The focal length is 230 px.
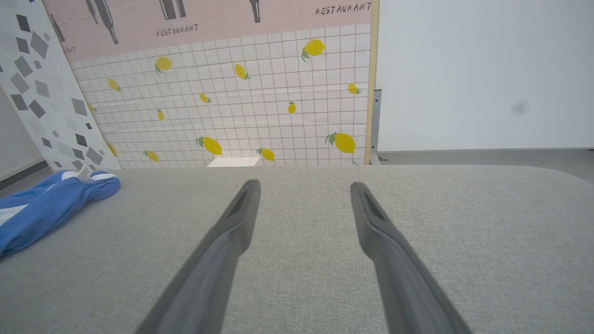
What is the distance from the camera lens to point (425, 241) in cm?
25.5

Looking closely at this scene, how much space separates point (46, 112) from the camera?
1.100 m

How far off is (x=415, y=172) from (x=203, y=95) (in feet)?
2.794

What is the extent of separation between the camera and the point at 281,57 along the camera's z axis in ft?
2.682

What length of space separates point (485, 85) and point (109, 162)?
181.1 centimetres

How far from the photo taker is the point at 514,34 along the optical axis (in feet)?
2.642

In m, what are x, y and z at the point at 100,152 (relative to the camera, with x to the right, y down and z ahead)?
(-1.038, -0.069, 1.178)

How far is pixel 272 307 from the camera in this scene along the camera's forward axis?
0.208m

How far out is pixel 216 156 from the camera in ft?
3.493

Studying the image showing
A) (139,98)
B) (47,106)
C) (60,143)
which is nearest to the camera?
(139,98)

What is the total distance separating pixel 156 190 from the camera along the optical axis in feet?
1.366

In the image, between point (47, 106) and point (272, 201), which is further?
point (47, 106)

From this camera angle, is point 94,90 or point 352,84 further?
point 94,90

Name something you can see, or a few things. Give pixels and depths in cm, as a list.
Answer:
- garment [47, 203]: 33.3 cm

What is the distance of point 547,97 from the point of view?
0.882 m

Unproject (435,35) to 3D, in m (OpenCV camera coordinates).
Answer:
(0.520, -0.495, 0.851)

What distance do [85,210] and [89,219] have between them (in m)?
0.044

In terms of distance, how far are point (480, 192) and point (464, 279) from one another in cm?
17.4
